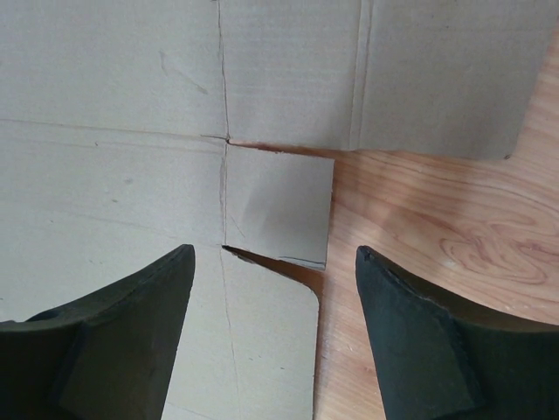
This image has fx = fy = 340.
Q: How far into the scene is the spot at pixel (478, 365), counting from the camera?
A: About 6.0 cm.
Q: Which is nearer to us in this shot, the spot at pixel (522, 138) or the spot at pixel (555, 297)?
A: It looks like the spot at pixel (522, 138) is nearer.
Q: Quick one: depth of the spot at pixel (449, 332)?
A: Somewhere near 7.0 cm.
